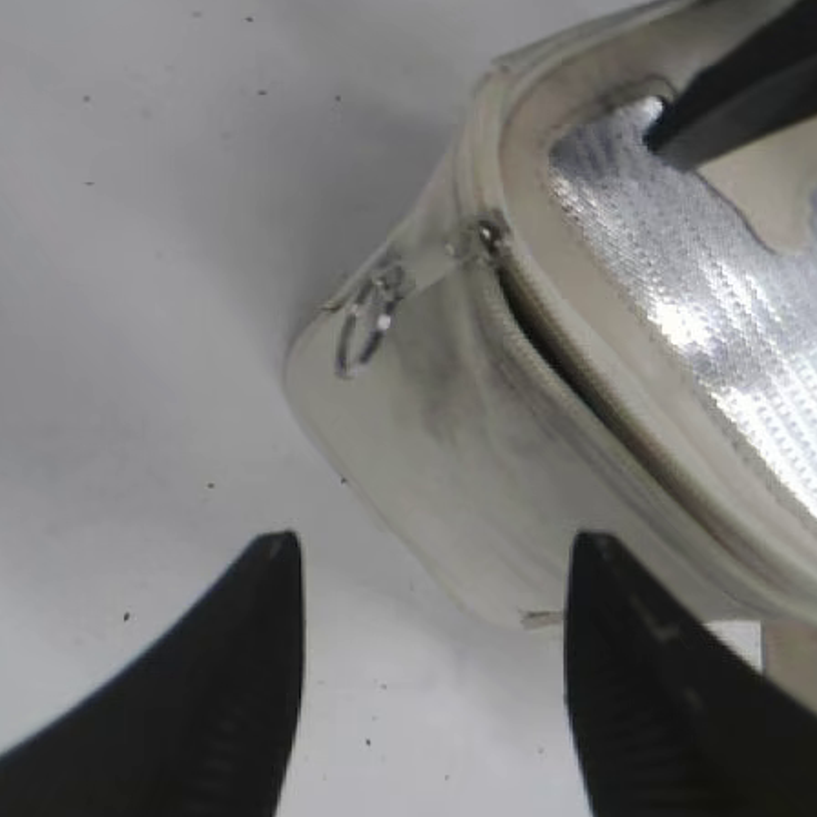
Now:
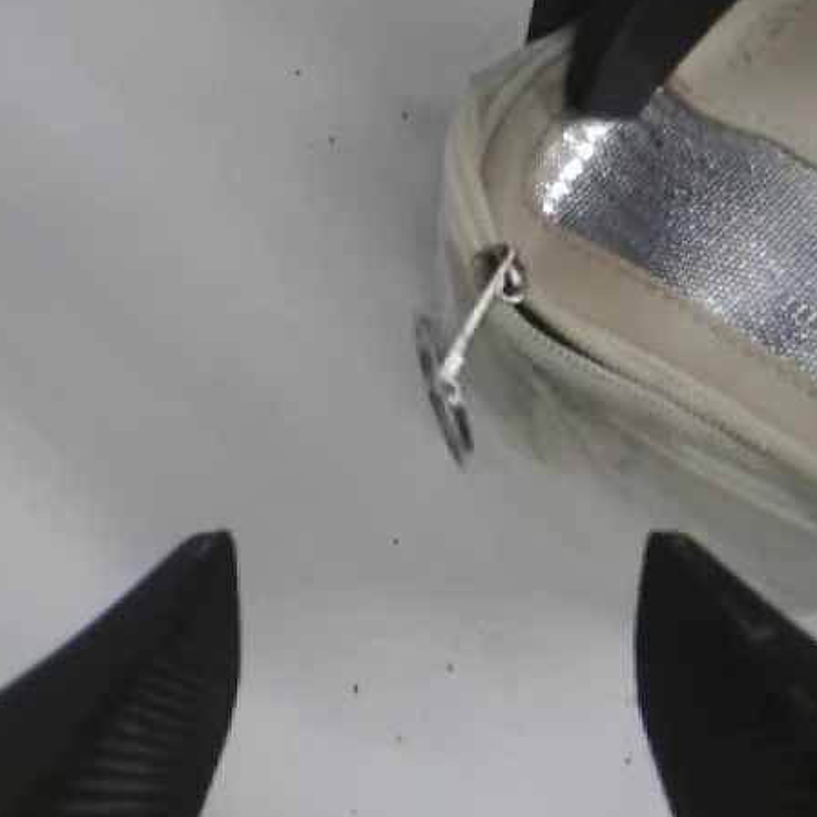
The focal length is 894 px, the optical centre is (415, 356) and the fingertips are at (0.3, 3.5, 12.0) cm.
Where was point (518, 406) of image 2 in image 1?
[434, 370]
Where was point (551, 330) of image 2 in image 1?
[520, 305]
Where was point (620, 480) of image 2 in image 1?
[512, 463]
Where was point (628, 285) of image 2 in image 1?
[604, 286]
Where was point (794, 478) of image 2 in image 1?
[693, 501]
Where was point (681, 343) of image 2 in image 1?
[635, 354]
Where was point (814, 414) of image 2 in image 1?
[722, 450]
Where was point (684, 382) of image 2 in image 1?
[630, 386]
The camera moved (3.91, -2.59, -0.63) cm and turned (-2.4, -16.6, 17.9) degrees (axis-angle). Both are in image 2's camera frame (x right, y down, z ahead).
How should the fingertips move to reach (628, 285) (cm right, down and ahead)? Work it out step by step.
Same point in image 1: (604, 286)
Lens distortion: small
Corrected for the turn = (604, 286) rotated by (2.4, 16.6, -17.9) degrees = (856, 134)
Parallax in x = 856 - 628 = 228 px
Pixels from centre = 856 - 415 = 441 px
Depth = (focal length × move right - pixels from centre × move ahead) / parallax = (894 × 3.91 - 441 × (-0.63)) / 228 = (3495.54 - (-277.83)) / 228 = 3773.37 / 228 = 16.5 cm
Right of the camera = (x - centre x) × depth / focal length = (628 - 415) × 16.5 / 894 = 3.9 cm
Down from the camera = (y - centre y) × depth / focal length = (285 - 356) × 16.5 / 894 = -1.3 cm
Offset = (right, down, depth) - fingertips = (3.9, -1.3, 16.5) - (0.3, 3.5, 12.0) = (3.6, -4.8, 4.5) cm
Between the fingers? no
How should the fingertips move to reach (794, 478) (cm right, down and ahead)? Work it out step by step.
Same point in image 1: (693, 501)
Lens distortion: small
Corrected for the turn = (693, 501) rotated by (2.4, 16.6, -17.9) degrees = (1041, 332)
Parallax in x = 1041 - 794 = 247 px
Pixels from centre = 1041 - 415 = 626 px
Depth = (focal length × move right - pixels from centre × move ahead) / parallax = (894 × 3.91 - 626 × (-0.63)) / 247 = (3495.54 - (-394.38)) / 247 = 3889.92 / 247 = 15.7 cm
Right of the camera = (x - centre x) × depth / focal length = (794 - 415) × 15.7 / 894 = 6.7 cm
Down from the camera = (y - centre y) × depth / focal length = (478 - 356) × 15.7 / 894 = 2.1 cm
Offset = (right, down, depth) - fingertips = (6.7, 2.1, 15.7) - (0.3, 3.5, 12.0) = (6.4, -1.4, 3.7) cm
Between the fingers? no
